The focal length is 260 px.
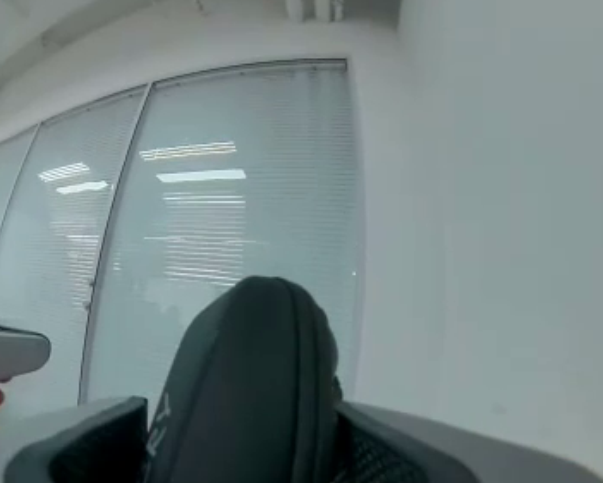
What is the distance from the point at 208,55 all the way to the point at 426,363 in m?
1.793

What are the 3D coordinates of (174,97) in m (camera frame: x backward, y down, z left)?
(-1.219, -0.804, 0.641)

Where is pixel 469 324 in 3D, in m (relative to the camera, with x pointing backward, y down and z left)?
(-0.616, 0.194, -0.438)

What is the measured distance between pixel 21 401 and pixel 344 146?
2007 mm

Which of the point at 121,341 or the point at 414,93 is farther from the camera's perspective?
the point at 414,93

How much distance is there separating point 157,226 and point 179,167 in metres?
0.288

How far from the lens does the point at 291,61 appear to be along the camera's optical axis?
1229 mm

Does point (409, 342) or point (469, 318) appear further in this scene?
point (409, 342)

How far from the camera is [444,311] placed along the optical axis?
0.812m

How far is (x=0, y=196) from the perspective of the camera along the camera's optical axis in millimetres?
1125

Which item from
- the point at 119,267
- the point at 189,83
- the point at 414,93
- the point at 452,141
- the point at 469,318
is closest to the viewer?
the point at 469,318

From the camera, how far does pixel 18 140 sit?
4.279 ft

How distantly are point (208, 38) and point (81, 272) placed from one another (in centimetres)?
155.1

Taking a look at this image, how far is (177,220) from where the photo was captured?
3.196 feet

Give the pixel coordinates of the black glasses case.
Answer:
(237,471)

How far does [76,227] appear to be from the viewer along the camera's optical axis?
982 millimetres

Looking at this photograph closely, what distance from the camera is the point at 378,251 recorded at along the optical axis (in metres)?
0.896

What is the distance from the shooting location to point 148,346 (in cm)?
81.0
